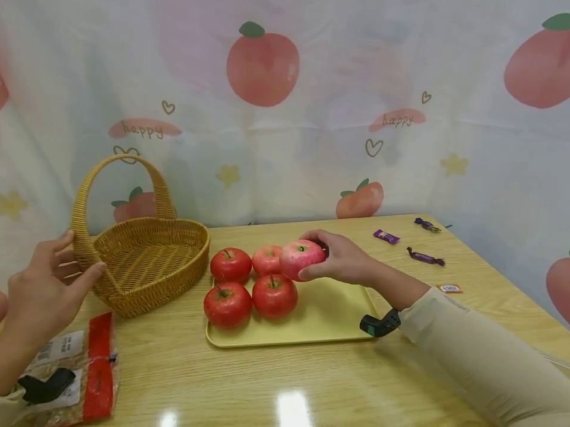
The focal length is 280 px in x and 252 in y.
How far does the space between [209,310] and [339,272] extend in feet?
0.72

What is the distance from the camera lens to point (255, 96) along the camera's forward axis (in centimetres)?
58.3

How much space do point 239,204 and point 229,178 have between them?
9.3 cm

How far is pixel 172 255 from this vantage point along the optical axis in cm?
63.2

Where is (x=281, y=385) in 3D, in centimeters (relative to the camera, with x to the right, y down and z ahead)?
(-0.5, 27.5, 39.7)

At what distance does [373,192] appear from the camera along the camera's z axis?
796mm

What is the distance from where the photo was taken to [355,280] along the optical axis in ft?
1.37

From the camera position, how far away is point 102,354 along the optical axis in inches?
15.85

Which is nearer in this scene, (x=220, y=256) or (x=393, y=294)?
(x=393, y=294)

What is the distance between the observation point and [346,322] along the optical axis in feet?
1.64

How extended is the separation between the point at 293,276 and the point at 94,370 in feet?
1.06

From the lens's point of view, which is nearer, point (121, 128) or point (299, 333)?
point (299, 333)

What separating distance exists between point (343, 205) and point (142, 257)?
536 millimetres

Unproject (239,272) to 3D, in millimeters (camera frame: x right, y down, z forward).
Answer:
(-89, 131, 543)

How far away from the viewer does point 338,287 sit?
556mm

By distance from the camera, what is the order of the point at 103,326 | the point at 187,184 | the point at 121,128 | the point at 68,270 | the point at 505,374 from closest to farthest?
the point at 505,374 < the point at 68,270 < the point at 103,326 < the point at 121,128 < the point at 187,184

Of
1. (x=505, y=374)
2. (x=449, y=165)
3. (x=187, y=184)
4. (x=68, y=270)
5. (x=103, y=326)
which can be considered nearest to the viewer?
(x=505, y=374)

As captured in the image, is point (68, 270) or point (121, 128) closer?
point (68, 270)

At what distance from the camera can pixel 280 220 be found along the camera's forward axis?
797 mm

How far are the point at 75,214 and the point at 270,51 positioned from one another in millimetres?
479

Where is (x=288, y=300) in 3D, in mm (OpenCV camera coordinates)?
(6, 166, 473)

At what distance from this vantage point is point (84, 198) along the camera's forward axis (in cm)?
37.6

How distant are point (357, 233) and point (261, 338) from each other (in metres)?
0.40
